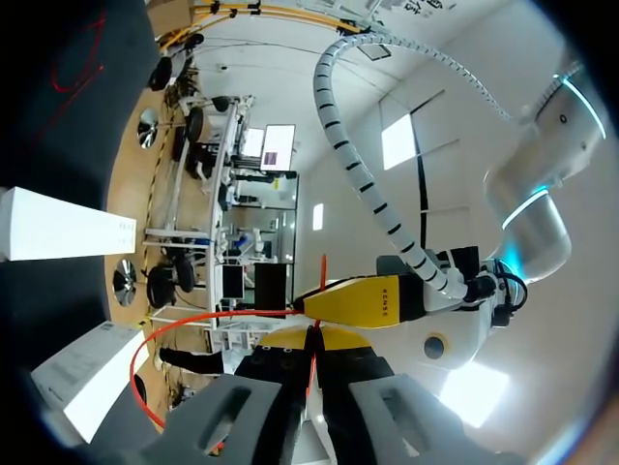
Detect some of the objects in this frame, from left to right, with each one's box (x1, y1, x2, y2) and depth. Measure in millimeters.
- computer monitor: [222, 264, 245, 299], 1948 mm
- computer monitor: [254, 264, 287, 310], 2130 mm
- computer monitor: [260, 125, 296, 171], 2212 mm

